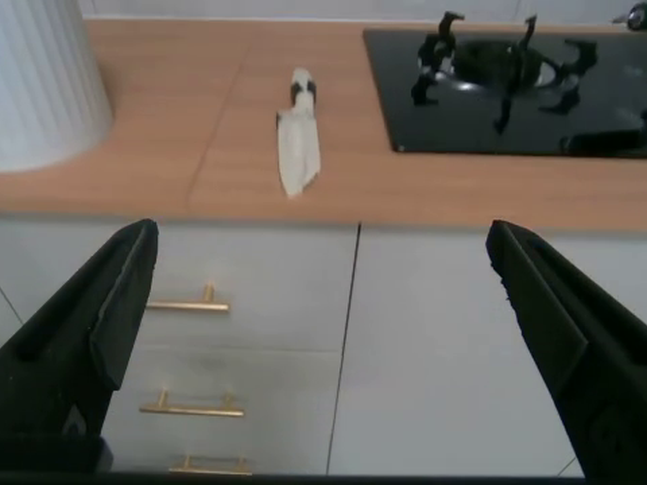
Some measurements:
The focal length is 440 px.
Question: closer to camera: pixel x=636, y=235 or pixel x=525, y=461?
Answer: Pixel x=636, y=235

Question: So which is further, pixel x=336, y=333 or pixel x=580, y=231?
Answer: Pixel x=336, y=333

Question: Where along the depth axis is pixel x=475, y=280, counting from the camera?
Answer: 19.0 inches

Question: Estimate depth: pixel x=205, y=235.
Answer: 16.6 inches

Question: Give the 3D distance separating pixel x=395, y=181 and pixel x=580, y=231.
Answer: 6.8 inches

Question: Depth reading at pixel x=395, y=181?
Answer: 16.9 inches

